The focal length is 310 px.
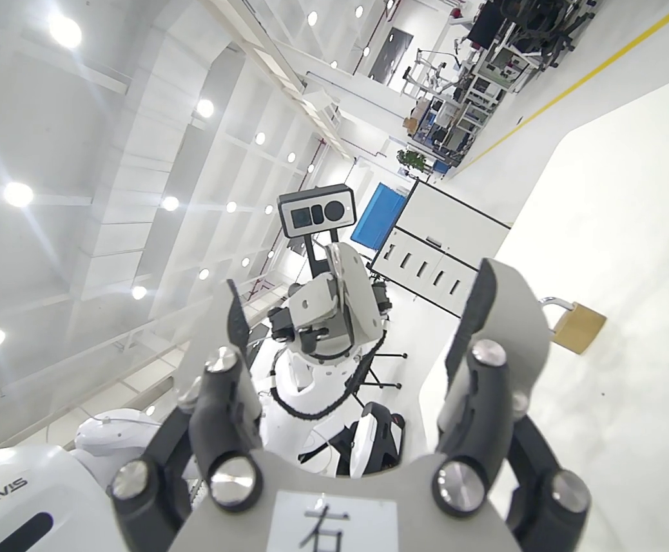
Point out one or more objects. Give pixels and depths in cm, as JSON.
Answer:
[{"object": "lock", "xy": [574, 326], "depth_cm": 28.9}, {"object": "counter", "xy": [660, 208], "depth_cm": 27.3}]

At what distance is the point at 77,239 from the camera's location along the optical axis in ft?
12.454

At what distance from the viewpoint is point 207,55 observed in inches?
152.15

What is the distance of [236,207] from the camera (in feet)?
18.910

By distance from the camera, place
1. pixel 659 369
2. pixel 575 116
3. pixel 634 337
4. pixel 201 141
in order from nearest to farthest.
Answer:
pixel 659 369 < pixel 634 337 < pixel 575 116 < pixel 201 141

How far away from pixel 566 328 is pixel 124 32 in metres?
4.539

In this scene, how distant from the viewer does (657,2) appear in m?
1.799

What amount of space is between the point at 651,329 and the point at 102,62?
4.504 meters

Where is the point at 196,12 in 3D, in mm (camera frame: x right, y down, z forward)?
(-1621, -3128, 3457)

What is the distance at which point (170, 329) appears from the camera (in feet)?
18.678

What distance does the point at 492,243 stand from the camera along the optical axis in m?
2.111

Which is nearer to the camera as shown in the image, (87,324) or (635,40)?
(635,40)

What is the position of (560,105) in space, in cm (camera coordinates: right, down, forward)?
(218.2, -164.6, 283.3)

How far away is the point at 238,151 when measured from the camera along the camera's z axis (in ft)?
16.731

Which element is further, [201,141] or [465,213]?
[201,141]

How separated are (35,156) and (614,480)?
4510 millimetres

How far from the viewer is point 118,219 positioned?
3973 millimetres

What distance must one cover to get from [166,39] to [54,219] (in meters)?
2.455
